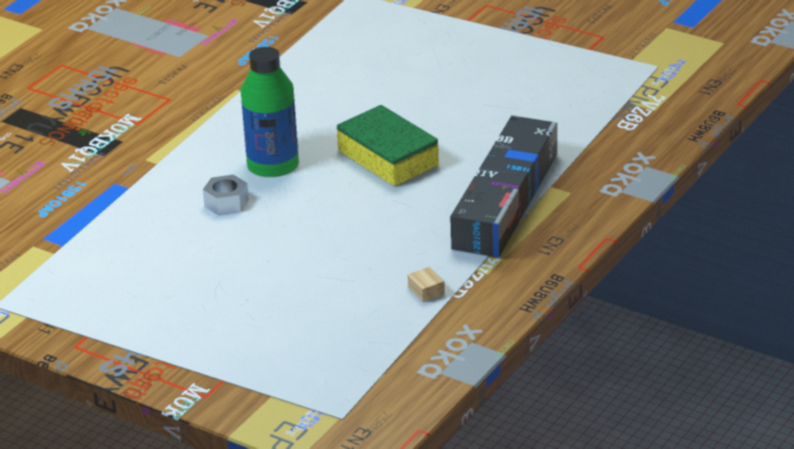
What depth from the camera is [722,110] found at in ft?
8.236

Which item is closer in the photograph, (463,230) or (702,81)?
(463,230)

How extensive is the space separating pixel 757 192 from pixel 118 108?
0.970 metres

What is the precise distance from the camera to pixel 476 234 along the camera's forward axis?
2.299 m

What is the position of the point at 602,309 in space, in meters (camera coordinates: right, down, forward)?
(0.285, 0.117, 3.391)

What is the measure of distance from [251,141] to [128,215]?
14.2 centimetres

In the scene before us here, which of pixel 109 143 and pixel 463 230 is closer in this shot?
pixel 463 230

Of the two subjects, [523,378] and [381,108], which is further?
[523,378]

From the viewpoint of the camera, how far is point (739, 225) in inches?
126.18

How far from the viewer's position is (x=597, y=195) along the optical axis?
94.04 inches

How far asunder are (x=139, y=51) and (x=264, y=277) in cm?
46.0

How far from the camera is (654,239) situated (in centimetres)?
329.9

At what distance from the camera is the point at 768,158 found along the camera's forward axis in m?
3.123

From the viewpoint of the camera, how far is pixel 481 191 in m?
2.330

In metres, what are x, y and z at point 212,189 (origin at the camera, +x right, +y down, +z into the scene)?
(-0.180, -0.034, 2.385)

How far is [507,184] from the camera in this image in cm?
233.7

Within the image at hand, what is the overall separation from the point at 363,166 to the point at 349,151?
0.023 m
